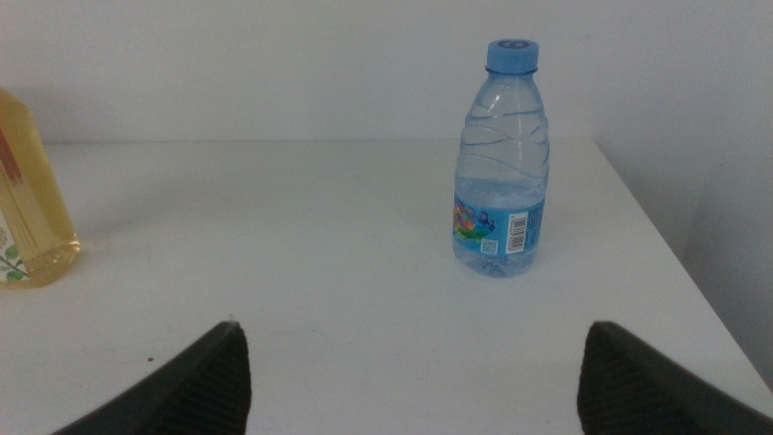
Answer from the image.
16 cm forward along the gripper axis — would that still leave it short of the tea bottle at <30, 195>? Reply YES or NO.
YES.
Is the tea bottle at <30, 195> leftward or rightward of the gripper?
Left.
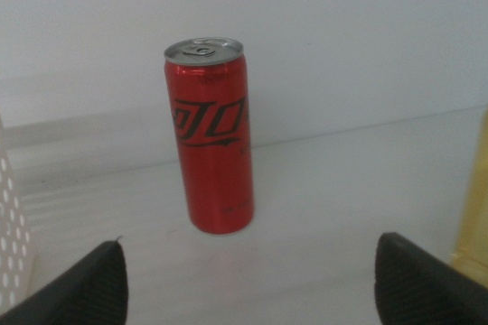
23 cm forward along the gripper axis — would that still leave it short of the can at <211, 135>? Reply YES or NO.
NO.
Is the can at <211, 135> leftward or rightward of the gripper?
Left.
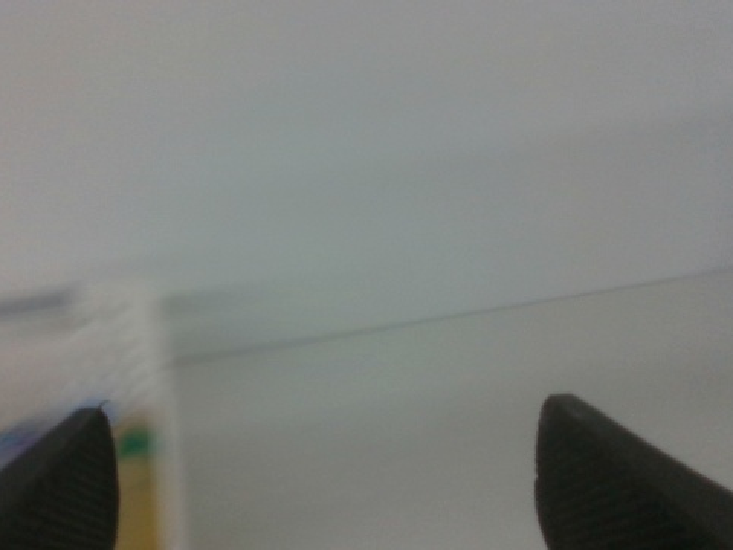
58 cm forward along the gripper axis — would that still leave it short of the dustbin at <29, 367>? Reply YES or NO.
NO.
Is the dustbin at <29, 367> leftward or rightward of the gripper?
Left.
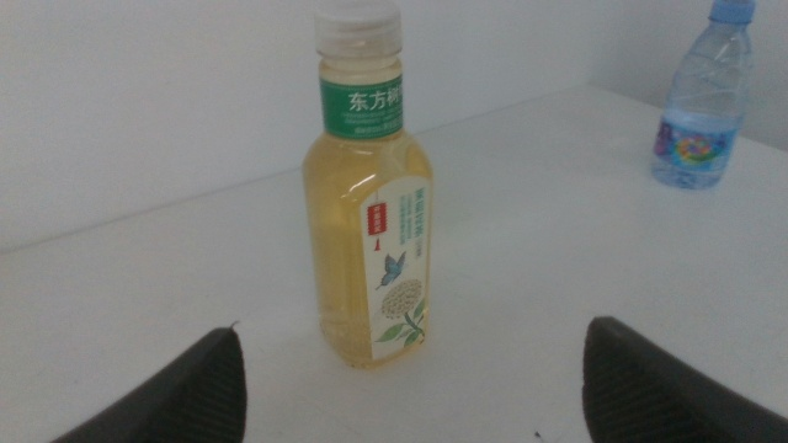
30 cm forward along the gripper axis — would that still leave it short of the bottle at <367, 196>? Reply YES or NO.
NO.
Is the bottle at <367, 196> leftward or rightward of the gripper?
Left.
